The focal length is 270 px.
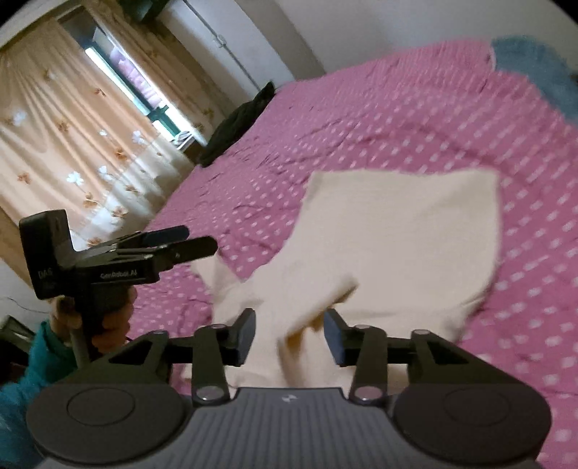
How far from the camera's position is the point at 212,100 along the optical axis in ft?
6.646

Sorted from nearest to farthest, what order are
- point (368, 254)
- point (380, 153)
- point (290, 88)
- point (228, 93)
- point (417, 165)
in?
point (368, 254)
point (417, 165)
point (380, 153)
point (290, 88)
point (228, 93)

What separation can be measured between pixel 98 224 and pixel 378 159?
6.367 feet

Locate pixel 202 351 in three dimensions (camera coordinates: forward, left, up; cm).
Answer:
(7.6, 2.7, -3.2)

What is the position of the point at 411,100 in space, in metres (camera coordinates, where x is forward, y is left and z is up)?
(0.331, -0.186, 0.228)

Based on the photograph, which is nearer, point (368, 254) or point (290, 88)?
point (368, 254)

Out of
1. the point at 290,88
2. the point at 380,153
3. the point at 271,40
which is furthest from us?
the point at 271,40

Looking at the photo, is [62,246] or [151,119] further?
[151,119]

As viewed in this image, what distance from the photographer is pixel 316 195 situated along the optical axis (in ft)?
1.309

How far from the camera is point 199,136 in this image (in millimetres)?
2028

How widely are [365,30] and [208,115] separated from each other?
4.816ft

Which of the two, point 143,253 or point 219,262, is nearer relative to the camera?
point 143,253

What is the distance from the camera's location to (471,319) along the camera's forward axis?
6.22 inches

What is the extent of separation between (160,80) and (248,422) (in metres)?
2.386

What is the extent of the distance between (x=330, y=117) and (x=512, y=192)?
38.5 centimetres

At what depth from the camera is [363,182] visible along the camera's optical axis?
0.347 meters

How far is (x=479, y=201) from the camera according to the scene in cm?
22.6

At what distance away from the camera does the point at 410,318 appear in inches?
7.34

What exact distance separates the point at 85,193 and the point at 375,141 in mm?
1939

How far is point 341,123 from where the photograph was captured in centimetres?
42.6

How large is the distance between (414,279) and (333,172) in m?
0.231

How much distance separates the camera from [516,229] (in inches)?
7.82

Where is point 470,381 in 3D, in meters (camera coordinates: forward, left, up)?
(0.051, -0.047, -0.034)
